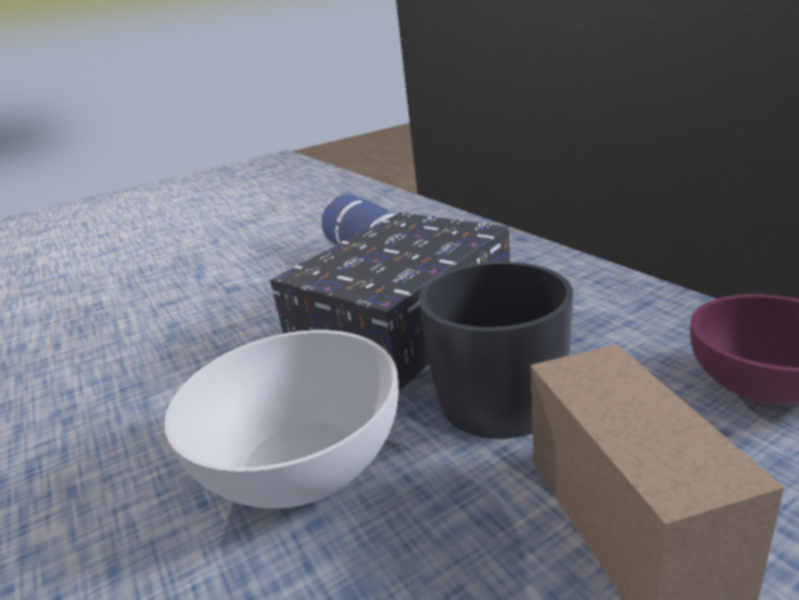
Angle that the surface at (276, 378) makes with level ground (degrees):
63°
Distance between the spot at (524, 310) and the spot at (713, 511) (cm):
22.5 cm
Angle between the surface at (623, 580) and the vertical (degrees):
0°
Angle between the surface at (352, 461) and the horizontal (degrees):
74°
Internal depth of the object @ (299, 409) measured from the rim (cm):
5.7 cm
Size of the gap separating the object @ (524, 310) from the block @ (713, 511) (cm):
2.0 cm
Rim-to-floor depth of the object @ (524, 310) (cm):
8.5 cm
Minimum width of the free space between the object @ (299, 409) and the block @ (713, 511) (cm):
8.0 cm
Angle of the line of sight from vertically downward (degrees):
63°
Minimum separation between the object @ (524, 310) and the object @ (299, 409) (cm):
2.9 cm
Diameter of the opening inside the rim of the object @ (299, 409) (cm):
13.7 cm
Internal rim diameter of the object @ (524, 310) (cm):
9.4 cm
